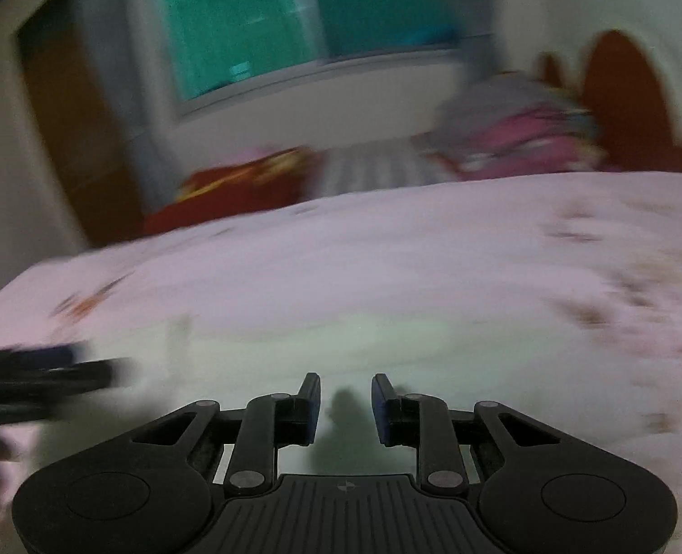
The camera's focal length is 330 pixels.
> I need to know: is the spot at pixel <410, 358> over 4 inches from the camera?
yes
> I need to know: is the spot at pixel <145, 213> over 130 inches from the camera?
no
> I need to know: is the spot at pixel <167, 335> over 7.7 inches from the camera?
yes
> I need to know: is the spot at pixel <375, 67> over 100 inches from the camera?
no
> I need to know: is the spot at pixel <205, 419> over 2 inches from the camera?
yes
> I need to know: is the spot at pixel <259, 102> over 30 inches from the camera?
yes
